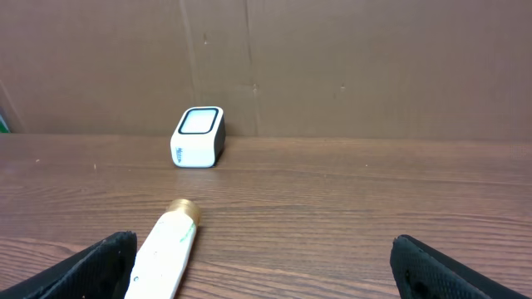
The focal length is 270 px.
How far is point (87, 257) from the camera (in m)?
0.072
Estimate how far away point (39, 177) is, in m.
0.552
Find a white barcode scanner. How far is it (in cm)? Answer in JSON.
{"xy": [198, 137], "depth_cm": 52.3}
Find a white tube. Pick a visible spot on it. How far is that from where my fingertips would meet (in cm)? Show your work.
Where the fingertips would meet: pixel (263, 247), depth ≈ 9.5 cm
White tube: pixel (161, 258), depth ≈ 29.0 cm
Forward = object depth - fingertip depth = 29.0 - 9.5 = 19.5 cm
Right of the fingertips ≈ -11.0 cm
Down from the fingertips ≈ 8.5 cm
Total distance = √(forward² + right² + down²) = √(19.5² + (-11.0)² + 8.5²) = 23.9 cm
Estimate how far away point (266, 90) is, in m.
0.619
